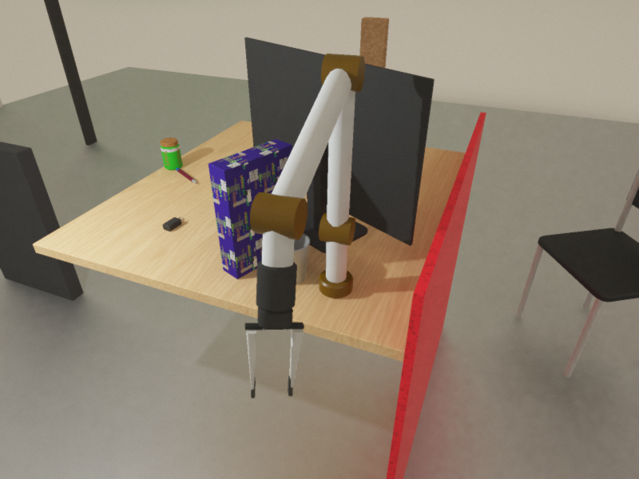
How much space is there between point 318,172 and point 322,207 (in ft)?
0.329

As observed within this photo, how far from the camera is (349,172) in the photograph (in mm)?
894

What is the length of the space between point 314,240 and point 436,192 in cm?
48.9

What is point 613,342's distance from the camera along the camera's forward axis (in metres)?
2.145

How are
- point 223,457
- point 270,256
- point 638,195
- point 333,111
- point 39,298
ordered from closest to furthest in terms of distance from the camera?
point 270,256, point 333,111, point 223,457, point 638,195, point 39,298

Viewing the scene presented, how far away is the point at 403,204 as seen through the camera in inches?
40.16

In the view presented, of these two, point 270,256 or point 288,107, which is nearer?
point 270,256

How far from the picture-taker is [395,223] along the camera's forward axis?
1060 millimetres

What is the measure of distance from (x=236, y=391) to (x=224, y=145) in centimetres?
100.8

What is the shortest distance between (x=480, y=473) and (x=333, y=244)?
3.835ft

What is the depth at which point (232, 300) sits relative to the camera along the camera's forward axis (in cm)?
102.8

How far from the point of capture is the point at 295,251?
1009mm

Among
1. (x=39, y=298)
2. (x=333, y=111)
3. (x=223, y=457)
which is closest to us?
(x=333, y=111)

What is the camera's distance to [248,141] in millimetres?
1841

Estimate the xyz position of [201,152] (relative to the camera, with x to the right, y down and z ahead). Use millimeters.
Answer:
(-448, -330, 1744)

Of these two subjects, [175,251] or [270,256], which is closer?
[270,256]

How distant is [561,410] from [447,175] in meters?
1.078

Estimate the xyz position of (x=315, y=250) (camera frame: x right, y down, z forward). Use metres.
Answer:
(-0.011, 0.028, 1.195)

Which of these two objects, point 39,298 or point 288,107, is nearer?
point 288,107

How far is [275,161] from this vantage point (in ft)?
3.401

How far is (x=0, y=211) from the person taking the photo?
2210mm

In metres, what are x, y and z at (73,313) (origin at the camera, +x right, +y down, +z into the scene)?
(-1.240, 0.372, 2.308)

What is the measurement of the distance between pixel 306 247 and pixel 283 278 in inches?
14.89
